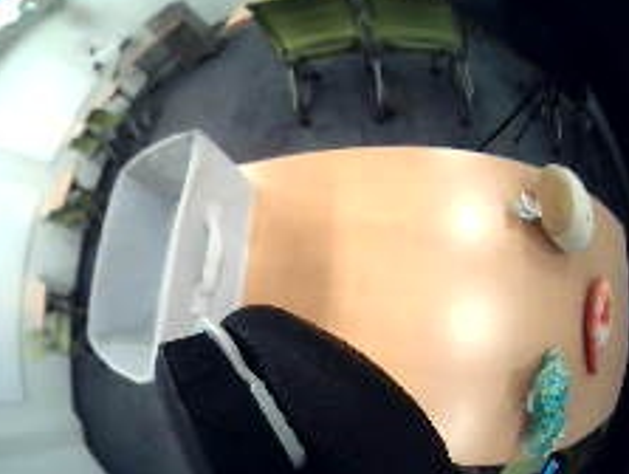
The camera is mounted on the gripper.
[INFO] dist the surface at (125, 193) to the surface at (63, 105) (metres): 3.40
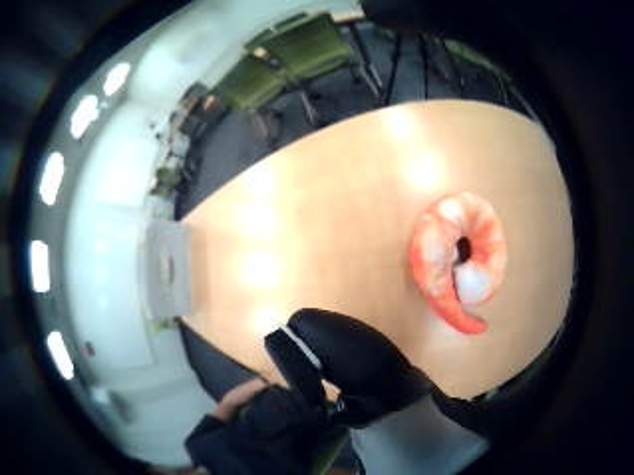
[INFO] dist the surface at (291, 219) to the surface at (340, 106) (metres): 1.33
